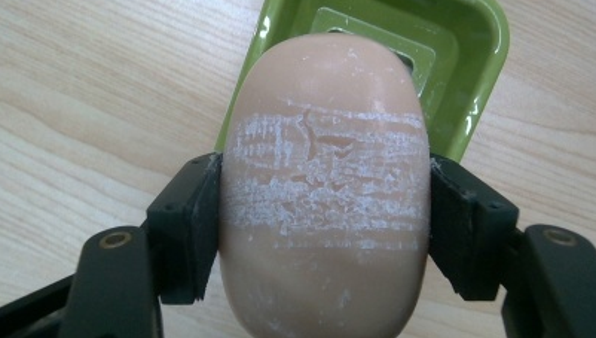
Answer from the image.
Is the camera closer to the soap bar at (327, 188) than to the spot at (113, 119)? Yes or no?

yes

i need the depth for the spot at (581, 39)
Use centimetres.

I'd estimate 15.2 cm.

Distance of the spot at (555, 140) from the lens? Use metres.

Depth: 0.159 m.

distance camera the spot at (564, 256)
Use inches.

Estimated at 2.3 in.

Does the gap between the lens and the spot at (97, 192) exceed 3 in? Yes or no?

yes

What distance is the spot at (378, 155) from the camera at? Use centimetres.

6.5 cm.

